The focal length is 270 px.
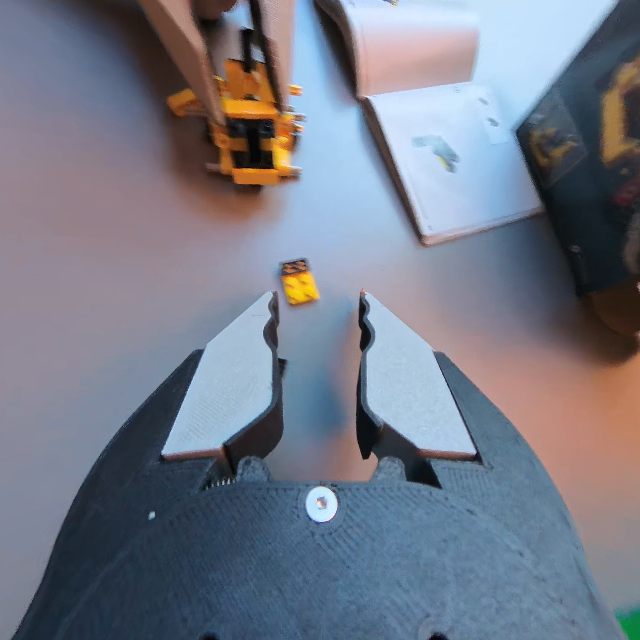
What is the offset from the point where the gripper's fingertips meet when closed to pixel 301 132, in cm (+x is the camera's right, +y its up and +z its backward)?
(-1.2, 10.8, -2.2)

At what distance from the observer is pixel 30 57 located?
16.6 cm

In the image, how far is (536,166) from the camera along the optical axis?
0.195 meters

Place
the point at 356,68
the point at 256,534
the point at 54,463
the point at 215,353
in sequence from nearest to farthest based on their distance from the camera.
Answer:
the point at 256,534 → the point at 215,353 → the point at 54,463 → the point at 356,68

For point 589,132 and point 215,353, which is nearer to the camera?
point 215,353

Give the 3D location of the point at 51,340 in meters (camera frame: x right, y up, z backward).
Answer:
(-0.132, -0.010, -0.132)

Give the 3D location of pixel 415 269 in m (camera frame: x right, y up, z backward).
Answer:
(0.061, 0.032, -0.172)

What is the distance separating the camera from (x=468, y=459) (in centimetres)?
6.2

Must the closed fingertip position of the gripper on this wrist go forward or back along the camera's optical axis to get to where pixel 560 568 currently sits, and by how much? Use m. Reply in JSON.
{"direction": "back", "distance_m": 0.107}

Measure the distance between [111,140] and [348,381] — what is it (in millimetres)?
201

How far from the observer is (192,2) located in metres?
0.107

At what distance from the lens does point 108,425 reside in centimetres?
12.8

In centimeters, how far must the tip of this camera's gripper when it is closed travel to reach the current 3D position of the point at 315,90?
15.6

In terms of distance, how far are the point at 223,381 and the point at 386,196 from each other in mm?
160

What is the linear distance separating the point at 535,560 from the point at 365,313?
0.088 m

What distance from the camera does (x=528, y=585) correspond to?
0.041 meters

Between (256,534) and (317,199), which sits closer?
(256,534)

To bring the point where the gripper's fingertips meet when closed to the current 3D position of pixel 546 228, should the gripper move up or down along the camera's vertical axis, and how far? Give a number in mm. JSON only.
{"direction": "up", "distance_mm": 52}

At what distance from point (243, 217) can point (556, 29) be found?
349 millimetres

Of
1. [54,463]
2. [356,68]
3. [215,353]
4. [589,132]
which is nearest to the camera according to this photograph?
[215,353]

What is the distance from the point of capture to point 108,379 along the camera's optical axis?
132 mm

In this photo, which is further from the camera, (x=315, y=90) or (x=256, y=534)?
(x=315, y=90)

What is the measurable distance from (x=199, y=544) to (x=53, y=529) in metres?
0.130

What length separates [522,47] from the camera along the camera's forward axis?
9.31 inches

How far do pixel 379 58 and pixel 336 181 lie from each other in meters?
0.096

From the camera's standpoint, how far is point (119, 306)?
141mm

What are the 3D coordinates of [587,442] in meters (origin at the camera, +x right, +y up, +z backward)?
(0.161, -0.074, -0.161)
